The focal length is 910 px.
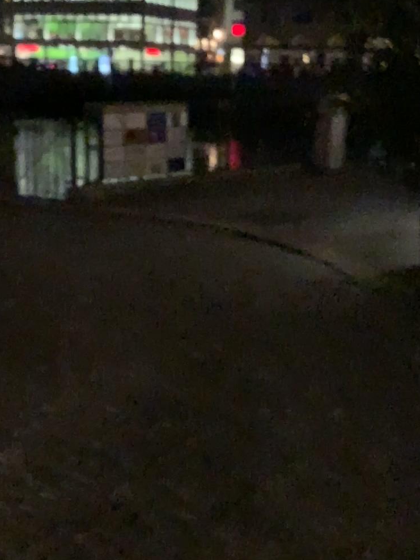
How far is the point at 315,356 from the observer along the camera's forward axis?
4534 mm

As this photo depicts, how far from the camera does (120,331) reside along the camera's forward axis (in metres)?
4.85

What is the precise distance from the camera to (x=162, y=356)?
175 inches

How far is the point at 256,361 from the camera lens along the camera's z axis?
442cm

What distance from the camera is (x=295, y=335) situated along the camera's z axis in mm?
4892

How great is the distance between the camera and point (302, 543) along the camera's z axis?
2701mm

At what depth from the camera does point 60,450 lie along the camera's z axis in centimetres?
330

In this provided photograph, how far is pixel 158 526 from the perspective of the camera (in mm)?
2763

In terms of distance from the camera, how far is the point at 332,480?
3156 mm
